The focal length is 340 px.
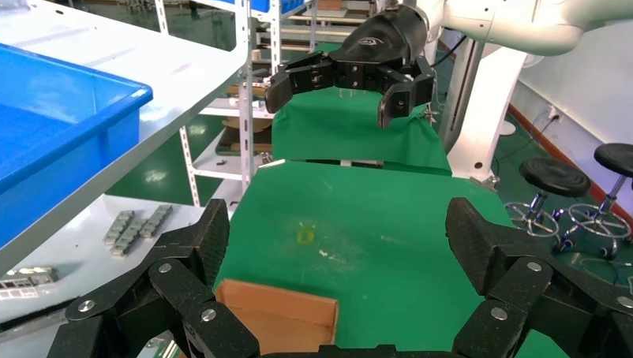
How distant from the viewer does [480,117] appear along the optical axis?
1898 mm

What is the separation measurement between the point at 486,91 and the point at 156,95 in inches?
69.67

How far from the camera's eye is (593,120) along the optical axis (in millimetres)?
2606

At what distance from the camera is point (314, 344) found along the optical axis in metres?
0.496

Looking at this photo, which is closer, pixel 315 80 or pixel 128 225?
pixel 315 80

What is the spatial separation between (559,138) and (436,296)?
3.122 metres

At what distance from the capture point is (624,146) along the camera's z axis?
1943mm

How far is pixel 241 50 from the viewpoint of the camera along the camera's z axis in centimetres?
70.5

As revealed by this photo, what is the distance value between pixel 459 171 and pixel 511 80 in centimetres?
58.3

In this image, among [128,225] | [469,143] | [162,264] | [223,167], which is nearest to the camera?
[162,264]

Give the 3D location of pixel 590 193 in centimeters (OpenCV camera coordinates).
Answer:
(202.0, 10.8, 252.7)

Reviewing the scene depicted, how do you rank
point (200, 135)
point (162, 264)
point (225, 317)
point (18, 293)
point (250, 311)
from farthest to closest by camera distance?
point (200, 135) → point (18, 293) → point (250, 311) → point (162, 264) → point (225, 317)

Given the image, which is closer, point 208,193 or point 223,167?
point 223,167

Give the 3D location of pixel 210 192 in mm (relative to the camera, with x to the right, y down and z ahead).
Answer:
(-696, 86, 2242)

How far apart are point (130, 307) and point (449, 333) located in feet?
1.772

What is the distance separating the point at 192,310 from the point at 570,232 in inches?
99.05

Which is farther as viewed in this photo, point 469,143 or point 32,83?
point 469,143

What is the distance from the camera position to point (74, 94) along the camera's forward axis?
1.243 ft

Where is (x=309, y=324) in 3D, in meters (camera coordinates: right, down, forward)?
(-0.011, 0.225, 0.524)

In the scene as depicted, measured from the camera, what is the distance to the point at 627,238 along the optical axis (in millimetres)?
2110

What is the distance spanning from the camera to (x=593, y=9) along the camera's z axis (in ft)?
1.593

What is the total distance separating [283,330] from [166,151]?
2.486 metres

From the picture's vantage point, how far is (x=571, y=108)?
9.411 ft
